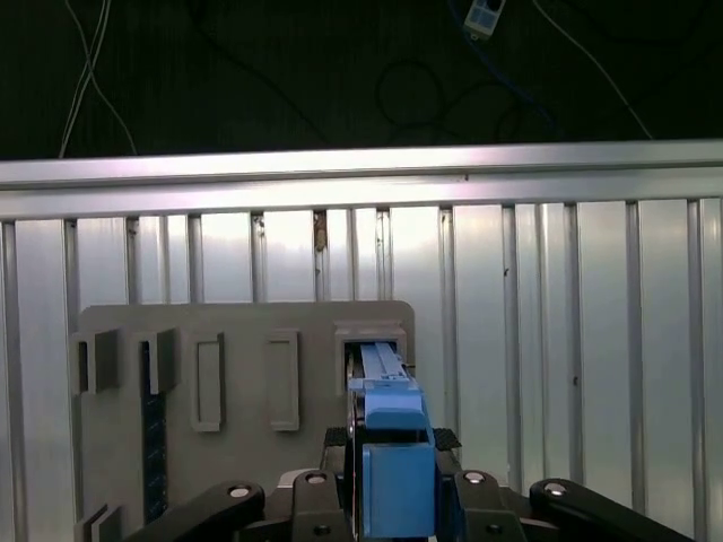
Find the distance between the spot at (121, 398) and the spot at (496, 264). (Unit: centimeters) 25.0 centimeters.
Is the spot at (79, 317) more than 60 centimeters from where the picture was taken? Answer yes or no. No.
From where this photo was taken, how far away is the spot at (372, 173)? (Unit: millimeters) 285 millimeters.
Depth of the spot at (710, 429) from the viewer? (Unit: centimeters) 28.5 centimeters.
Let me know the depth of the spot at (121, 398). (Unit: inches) 10.9 inches.
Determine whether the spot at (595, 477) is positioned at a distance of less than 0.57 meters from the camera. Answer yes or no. Yes.
